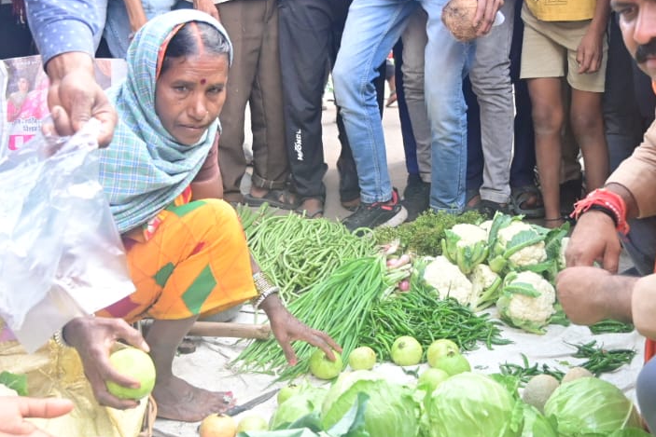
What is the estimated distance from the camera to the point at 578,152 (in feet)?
14.1

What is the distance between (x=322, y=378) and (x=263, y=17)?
7.28ft

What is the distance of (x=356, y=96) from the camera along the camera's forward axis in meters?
4.12

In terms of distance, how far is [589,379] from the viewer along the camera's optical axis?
2.17 m

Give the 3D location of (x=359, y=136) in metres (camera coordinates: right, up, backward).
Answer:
(0.16, 0.42, -4.18)

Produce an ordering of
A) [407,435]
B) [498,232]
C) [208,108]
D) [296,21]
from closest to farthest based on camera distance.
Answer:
[407,435]
[208,108]
[498,232]
[296,21]

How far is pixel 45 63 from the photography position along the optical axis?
230cm

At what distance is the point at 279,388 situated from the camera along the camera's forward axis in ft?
9.42

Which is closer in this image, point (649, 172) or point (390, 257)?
point (649, 172)

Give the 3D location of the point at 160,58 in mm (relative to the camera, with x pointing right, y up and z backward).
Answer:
(-523, 504, -2593)

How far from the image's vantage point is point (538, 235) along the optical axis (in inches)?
131

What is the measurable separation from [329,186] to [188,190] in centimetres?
238

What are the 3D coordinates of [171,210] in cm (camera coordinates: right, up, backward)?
(-50, 3, -269)

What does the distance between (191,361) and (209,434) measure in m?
0.64

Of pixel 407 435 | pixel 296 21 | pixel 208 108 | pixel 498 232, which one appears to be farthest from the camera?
pixel 296 21

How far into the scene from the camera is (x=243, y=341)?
3.20 meters

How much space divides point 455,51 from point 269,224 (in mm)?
1221

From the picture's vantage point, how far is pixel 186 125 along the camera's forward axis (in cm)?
266

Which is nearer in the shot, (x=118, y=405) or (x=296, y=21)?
(x=118, y=405)

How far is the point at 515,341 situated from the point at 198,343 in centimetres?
119

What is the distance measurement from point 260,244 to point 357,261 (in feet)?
1.71

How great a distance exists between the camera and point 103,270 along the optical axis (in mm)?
2193

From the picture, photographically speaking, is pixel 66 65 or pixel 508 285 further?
pixel 508 285
